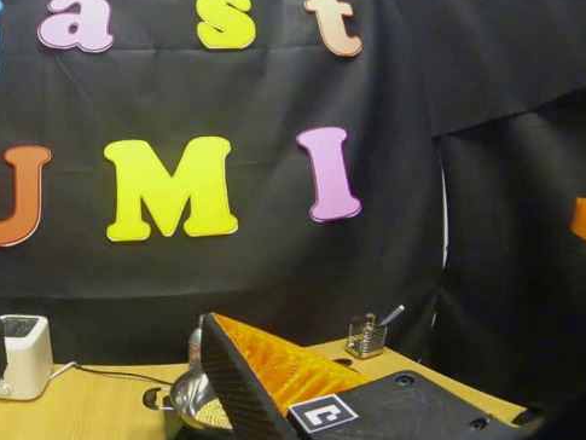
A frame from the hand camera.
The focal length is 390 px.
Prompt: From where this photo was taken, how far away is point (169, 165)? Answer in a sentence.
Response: The camera is separated from point (169, 165) by 97.2 centimetres.

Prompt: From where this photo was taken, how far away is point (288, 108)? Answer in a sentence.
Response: The camera is separated from point (288, 108) by 109.9 centimetres.

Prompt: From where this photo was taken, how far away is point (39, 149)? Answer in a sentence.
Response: The camera is separated from point (39, 149) by 81.6 centimetres.

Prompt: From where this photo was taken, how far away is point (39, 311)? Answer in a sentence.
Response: The camera is separated from point (39, 311) by 81.3 centimetres.

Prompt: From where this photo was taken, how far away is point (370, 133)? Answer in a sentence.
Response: The camera is separated from point (370, 133) by 121.3 centimetres.

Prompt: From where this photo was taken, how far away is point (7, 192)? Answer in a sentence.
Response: The camera is separated from point (7, 192) by 78.1 centimetres.

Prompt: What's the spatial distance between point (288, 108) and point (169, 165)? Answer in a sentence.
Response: The Euclidean distance from point (288, 108) to point (169, 165) measures 39.9 centimetres.

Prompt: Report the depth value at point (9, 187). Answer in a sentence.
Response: The depth of point (9, 187) is 78.2 centimetres.

